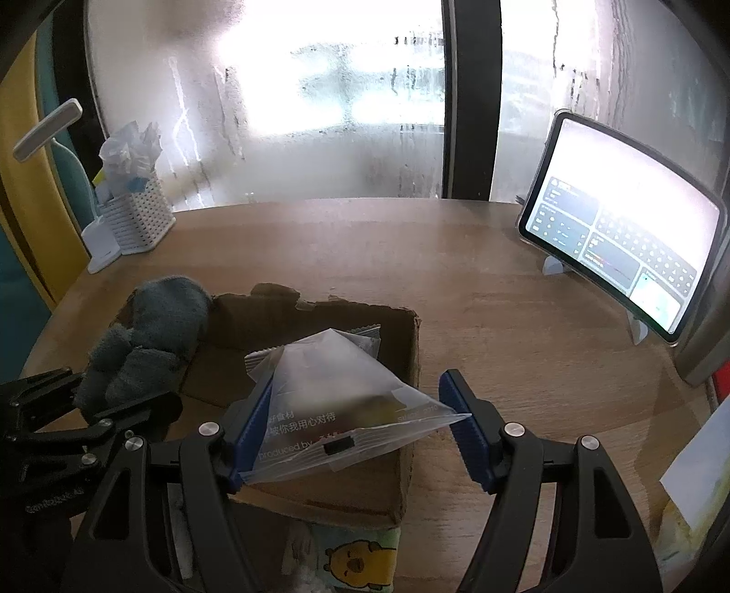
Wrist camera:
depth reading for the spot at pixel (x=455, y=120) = 13.1 in.
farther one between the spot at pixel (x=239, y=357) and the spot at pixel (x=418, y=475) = The spot at pixel (x=239, y=357).
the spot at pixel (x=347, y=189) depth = 18.8 in.
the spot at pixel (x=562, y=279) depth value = 10.3 in.
